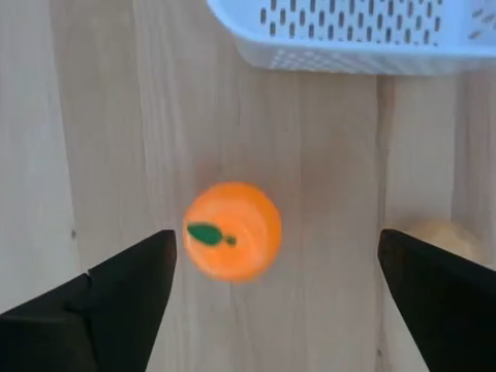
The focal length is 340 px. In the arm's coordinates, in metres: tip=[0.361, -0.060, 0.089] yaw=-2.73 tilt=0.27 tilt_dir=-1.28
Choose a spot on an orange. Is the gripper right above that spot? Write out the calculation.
Orange: at (233, 231)
Going straight down, the gripper lands at: (268, 218)
Error right in the picture ≈ -0.017 m
Error up in the picture ≈ -0.007 m
Picture right, in the arm's axes = (cos(yaw), sin(yaw)) = (cos(-2.73), sin(-2.73)) = (-0.916, -0.400)
Picture up, in the arm's axes = (-sin(yaw), cos(yaw)) = (0.400, -0.916)
Move = error right × picture right + error up × picture up = -0.017 × (-0.916, -0.400) + (-0.007) × (0.400, -0.916) = (0.013, 0.013) m
Goal = tip + move = (0.361, -0.060) + (0.013, 0.013) = (0.374, -0.047) m
Length of the move = √(0.013² + 0.013²) = 0.018 m
Lined up (within 0.02 m)? 0.018 < 0.02, so yes
